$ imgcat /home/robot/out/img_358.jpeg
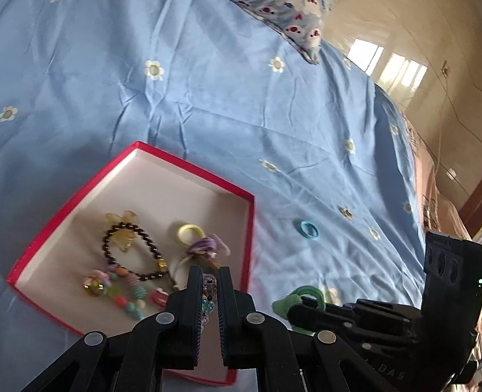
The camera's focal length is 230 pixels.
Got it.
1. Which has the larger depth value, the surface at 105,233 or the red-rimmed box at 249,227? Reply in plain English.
The red-rimmed box at 249,227 sits farther back.
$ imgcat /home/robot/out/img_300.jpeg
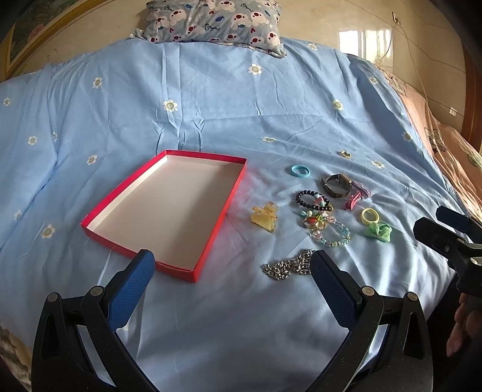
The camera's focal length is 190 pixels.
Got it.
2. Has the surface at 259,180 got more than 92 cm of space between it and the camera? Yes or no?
No
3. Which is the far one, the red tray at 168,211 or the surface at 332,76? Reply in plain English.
Looks like the surface at 332,76.
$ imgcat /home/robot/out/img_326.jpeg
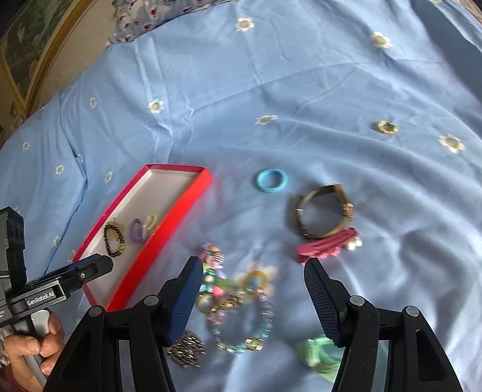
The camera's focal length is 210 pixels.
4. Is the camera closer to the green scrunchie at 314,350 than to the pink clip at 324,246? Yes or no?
Yes
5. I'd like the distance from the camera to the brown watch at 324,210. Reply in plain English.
Its depth is about 20.0 cm.
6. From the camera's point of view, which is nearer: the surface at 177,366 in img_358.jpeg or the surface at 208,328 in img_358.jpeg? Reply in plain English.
Going with the surface at 177,366 in img_358.jpeg.
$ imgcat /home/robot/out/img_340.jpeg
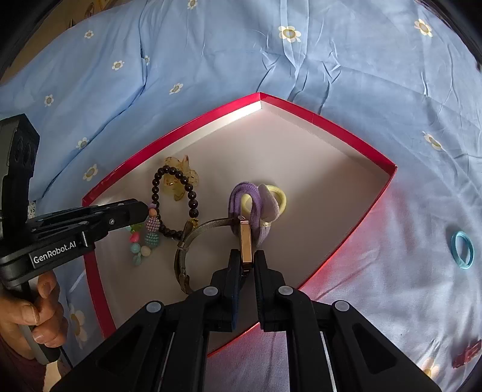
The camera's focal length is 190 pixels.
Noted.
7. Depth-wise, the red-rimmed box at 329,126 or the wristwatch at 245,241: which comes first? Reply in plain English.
Pretty sure it's the wristwatch.
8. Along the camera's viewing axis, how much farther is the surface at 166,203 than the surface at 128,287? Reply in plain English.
4.8 cm.
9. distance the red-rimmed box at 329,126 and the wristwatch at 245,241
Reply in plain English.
About 16.2 cm.
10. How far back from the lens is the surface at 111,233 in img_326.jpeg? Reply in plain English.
33.2 cm, roughly.
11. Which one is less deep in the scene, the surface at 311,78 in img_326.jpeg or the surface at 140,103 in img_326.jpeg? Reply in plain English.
It looks like the surface at 311,78 in img_326.jpeg is nearer.
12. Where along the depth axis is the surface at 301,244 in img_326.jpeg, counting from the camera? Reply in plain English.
About 17.5 cm from the camera.
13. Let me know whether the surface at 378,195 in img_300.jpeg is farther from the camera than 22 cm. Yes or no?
Yes
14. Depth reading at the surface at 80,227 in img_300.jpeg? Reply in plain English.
The surface at 80,227 in img_300.jpeg sits about 27.0 cm away.
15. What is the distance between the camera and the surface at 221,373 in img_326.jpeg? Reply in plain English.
I'd estimate 12.0 cm.
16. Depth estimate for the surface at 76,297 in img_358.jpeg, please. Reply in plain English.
About 15.4 cm.
